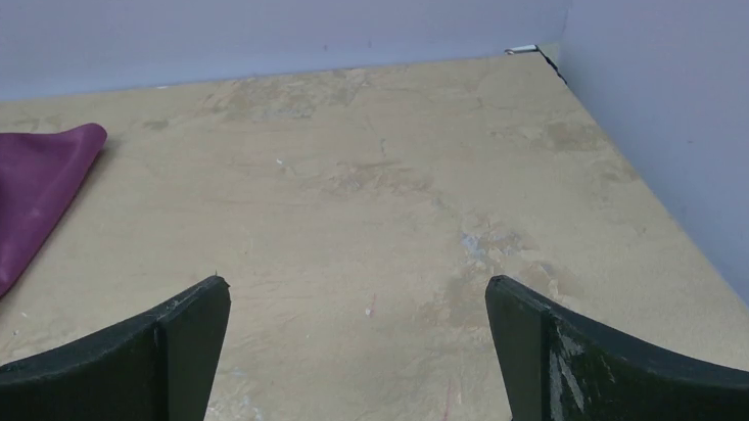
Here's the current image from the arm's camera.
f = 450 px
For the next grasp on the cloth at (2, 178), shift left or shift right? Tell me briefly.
In the photo, the cloth at (2, 178) is found to the left of the gripper.

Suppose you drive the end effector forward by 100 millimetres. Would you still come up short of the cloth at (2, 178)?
yes

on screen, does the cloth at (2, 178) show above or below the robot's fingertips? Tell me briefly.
The cloth at (2, 178) appears above the robot's fingertips in the picture.

